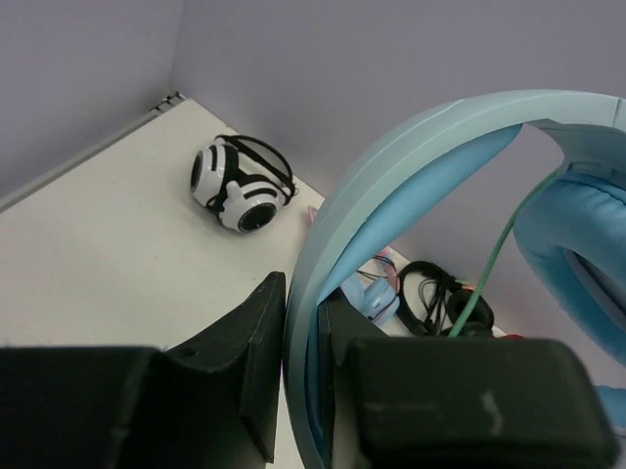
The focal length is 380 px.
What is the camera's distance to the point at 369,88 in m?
0.572

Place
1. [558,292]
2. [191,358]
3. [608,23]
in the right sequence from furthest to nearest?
[608,23] > [558,292] > [191,358]

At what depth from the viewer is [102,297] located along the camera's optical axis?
474 millimetres

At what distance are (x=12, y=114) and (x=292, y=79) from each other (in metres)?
0.380

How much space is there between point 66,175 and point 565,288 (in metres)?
0.600

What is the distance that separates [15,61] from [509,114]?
51.5 centimetres

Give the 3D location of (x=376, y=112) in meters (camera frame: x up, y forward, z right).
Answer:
(0.196, 0.592, 0.094)

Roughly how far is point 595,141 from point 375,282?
47.4cm

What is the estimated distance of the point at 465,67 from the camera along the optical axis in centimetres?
50.3

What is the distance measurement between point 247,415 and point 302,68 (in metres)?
0.605

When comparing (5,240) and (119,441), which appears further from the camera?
(5,240)

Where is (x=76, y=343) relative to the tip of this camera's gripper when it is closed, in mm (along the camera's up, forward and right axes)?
(-104, 287, -270)

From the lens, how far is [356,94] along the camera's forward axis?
23.09 inches

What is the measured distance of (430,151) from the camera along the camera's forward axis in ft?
0.341

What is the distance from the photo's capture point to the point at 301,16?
54.5 cm

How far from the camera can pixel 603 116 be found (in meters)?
0.107

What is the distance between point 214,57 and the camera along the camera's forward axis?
64.4 centimetres

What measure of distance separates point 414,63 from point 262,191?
27.6 centimetres

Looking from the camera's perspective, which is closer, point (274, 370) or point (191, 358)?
point (191, 358)

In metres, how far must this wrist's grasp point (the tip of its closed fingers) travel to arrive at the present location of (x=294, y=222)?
0.531

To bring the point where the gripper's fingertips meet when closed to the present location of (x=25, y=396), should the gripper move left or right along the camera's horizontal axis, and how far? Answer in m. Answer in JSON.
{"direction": "left", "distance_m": 0.018}

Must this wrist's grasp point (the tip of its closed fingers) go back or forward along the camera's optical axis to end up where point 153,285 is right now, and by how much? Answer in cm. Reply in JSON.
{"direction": "forward", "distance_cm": 36.0}

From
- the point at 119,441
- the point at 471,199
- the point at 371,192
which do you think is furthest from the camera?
the point at 471,199

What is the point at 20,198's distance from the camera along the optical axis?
49.6 centimetres

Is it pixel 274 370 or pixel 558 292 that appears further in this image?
pixel 558 292

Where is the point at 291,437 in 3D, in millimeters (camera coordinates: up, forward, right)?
(-256, 491, -31)

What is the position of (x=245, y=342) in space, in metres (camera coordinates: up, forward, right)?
(-0.022, 0.081, -0.015)
